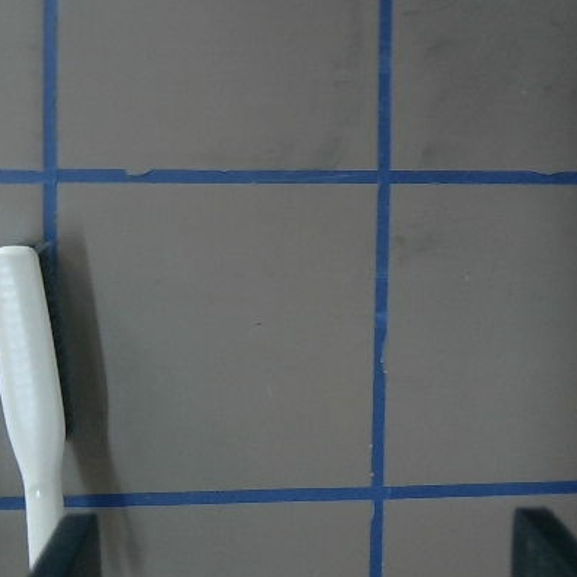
Q: How far am I from the brush handle at (10, 274), measured at the fingertips?
A: 13.0 inches
